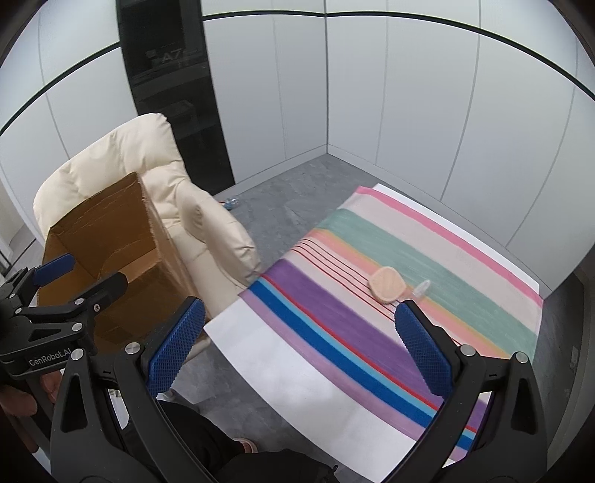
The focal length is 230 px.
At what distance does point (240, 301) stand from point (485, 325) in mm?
462

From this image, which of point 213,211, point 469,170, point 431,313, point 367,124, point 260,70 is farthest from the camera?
point 367,124

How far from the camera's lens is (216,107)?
93.6cm

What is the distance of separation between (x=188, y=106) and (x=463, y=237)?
1145 mm

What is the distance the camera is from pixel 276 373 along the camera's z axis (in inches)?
11.47

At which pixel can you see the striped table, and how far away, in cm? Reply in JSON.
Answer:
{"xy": [297, 372], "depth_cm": 29.2}

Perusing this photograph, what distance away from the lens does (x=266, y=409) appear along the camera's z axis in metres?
0.582

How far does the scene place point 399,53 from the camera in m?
0.777

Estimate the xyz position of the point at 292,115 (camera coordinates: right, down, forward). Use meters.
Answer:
(-0.038, -0.716, 1.249)

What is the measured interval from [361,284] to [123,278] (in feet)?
1.168

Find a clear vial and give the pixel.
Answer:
[421, 288]

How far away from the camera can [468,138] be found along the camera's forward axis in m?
0.773

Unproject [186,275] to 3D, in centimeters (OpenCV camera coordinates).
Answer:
(-22.1, 8.2, 41.2)

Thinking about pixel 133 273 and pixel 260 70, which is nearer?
pixel 133 273

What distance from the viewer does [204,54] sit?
0.720 metres

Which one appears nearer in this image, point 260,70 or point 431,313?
point 431,313

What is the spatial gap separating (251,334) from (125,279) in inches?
9.67

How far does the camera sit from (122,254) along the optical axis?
458mm

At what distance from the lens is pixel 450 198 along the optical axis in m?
1.023
